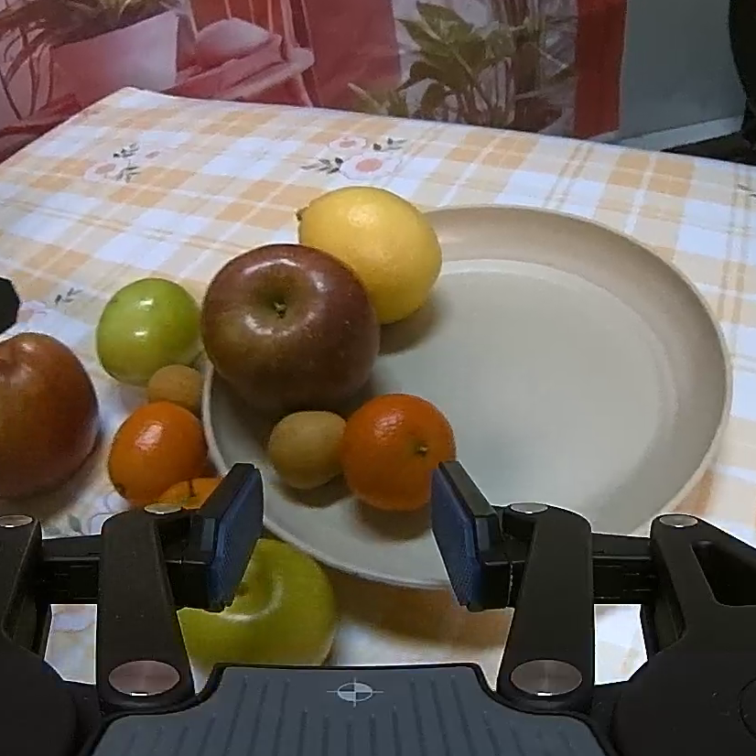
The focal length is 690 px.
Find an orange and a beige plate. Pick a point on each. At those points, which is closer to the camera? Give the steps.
Orange: pixel (395, 439), depth: about 20.9 cm
Beige plate: pixel (573, 361), depth: about 26.0 cm
Comparison: 20.9 < 26.0
Answer: orange
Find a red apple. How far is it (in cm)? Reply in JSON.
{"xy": [19, 403], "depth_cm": 23.2}
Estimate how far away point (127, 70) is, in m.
0.674
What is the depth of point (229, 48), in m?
0.715
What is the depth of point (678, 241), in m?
0.317
